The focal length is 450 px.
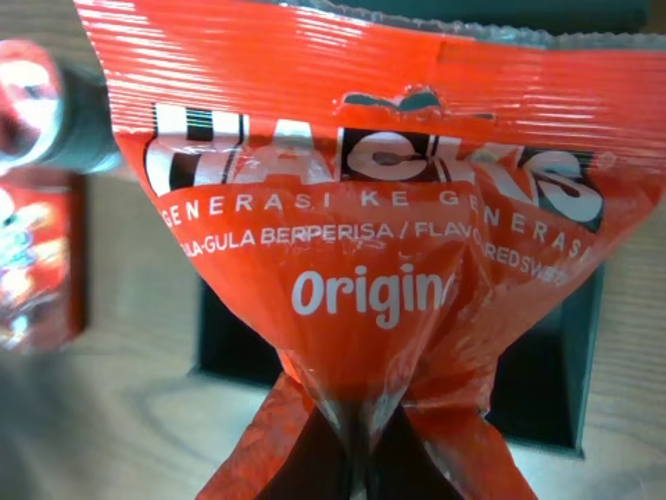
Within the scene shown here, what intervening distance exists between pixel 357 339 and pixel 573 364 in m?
0.183

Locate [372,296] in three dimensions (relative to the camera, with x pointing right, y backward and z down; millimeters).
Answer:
(7, -77, 8)

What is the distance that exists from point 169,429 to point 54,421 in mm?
118

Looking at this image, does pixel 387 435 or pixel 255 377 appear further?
pixel 255 377

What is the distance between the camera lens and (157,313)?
35.0 cm

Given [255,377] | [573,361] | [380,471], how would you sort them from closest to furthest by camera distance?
[380,471], [573,361], [255,377]

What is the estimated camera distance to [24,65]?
247 mm

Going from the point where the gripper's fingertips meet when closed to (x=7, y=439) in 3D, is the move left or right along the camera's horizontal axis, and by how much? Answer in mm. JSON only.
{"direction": "left", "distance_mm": 295}

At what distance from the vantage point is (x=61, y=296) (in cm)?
34.7

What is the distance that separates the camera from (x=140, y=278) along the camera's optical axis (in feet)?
1.158

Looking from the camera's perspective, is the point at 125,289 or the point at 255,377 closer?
the point at 255,377

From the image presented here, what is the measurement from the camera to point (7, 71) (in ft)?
0.827

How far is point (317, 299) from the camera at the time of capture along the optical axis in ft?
0.257

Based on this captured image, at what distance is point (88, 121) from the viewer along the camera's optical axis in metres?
0.264

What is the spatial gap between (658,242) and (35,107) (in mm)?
352

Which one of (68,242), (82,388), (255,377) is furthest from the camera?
(82,388)

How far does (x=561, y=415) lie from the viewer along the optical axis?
208mm

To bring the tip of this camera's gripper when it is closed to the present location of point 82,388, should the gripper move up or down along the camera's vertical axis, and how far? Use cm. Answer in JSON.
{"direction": "down", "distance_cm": 8.0}

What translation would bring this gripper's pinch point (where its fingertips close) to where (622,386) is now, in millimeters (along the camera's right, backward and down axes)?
(162, -154, 44)

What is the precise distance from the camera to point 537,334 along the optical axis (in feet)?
0.850

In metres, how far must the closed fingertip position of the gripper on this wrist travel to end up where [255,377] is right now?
0.160

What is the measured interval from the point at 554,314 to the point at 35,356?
411mm

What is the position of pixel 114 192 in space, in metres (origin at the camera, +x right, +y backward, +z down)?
(-0.168, -0.354, -0.044)

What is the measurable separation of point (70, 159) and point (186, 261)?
103 mm

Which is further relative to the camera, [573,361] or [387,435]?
[573,361]

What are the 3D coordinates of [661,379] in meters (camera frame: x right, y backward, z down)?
(0.185, -0.242, 0.073)

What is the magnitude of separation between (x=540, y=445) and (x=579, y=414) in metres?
0.022
